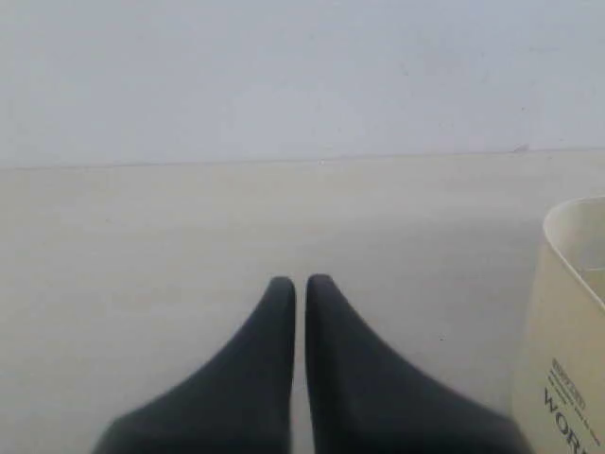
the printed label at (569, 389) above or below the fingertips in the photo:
below
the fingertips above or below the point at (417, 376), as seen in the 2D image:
above
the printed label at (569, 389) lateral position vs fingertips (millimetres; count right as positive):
132
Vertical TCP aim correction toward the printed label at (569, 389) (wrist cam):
down
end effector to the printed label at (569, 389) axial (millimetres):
86
